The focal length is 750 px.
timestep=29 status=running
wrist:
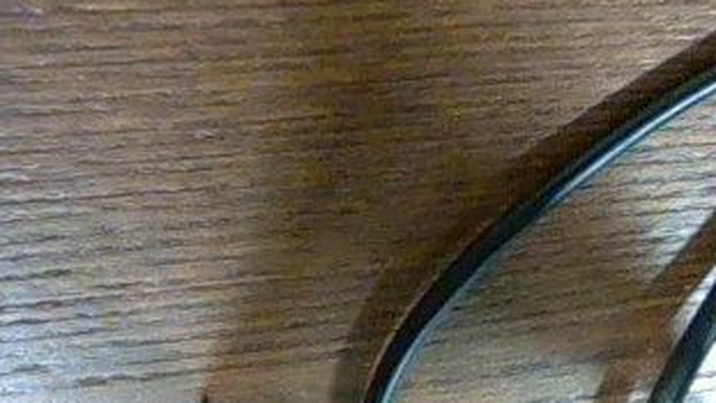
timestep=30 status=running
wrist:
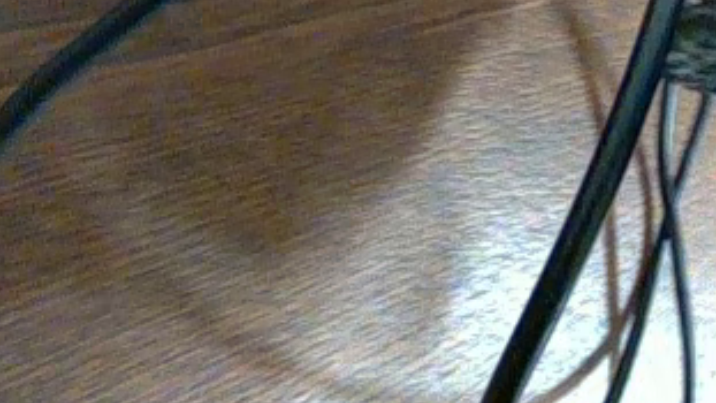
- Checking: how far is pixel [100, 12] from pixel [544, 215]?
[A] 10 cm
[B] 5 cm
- A
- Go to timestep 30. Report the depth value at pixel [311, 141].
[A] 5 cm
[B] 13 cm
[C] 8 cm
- B
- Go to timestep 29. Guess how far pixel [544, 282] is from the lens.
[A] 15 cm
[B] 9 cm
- B
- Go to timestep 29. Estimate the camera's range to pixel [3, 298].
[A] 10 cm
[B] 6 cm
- A
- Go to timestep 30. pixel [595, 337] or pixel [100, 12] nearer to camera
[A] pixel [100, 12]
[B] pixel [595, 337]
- A
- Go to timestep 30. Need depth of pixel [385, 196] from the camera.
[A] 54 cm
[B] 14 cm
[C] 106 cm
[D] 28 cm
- B
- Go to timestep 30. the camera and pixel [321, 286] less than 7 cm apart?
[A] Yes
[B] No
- B
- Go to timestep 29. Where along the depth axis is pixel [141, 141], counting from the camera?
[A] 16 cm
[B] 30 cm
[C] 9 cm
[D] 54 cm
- C
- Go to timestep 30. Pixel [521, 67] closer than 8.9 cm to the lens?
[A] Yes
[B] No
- B
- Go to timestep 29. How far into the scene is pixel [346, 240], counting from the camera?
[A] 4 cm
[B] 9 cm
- B
